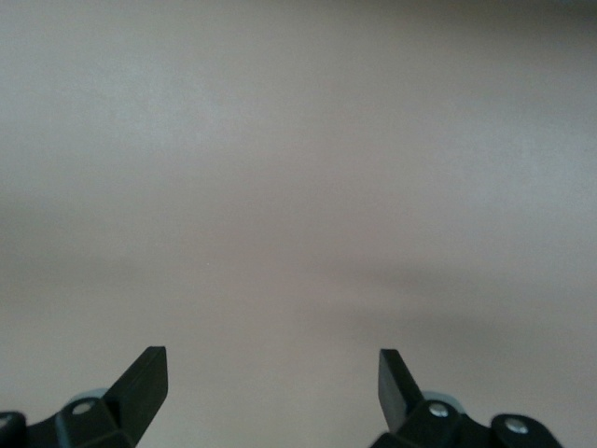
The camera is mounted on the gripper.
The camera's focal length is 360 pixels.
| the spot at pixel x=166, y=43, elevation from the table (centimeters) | 0.0 |
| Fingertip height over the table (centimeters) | 38.7 |
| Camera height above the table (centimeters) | 54.0 |
